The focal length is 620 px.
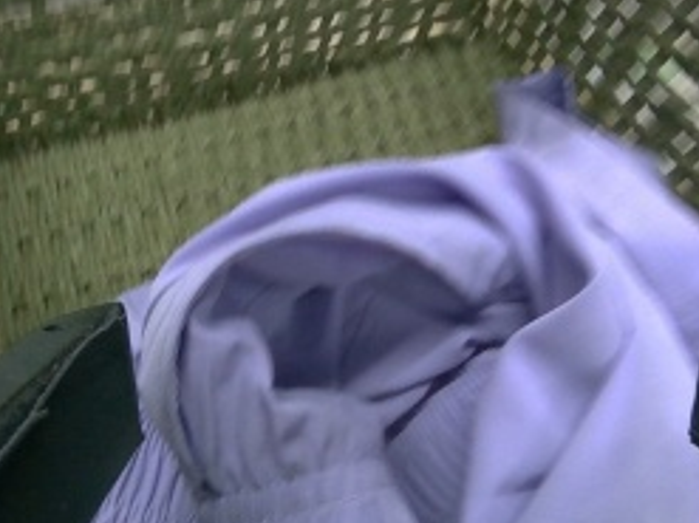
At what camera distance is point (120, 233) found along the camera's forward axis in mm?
247

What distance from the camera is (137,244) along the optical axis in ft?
0.803

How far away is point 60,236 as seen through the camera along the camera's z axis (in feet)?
0.806

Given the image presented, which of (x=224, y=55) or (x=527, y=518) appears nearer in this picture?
(x=527, y=518)

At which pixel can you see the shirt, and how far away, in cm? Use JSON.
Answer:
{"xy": [490, 414], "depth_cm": 13.3}

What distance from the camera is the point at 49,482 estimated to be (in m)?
0.068

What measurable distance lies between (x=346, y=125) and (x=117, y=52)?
101 mm

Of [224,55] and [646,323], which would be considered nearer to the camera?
[646,323]

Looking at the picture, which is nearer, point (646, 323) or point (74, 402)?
point (74, 402)

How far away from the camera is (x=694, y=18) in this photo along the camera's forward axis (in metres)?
0.199

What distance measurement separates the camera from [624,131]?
0.801 ft

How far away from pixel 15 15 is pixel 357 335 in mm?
183

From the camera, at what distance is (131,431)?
0.293 ft

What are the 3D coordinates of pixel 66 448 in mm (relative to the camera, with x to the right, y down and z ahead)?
(-34, 22, 72)

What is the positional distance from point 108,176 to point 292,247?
16.6cm

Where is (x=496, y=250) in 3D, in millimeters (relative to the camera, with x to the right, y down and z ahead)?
(36, -3, 152)

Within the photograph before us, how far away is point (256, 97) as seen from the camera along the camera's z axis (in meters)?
0.292

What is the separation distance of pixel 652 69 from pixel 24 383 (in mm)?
227
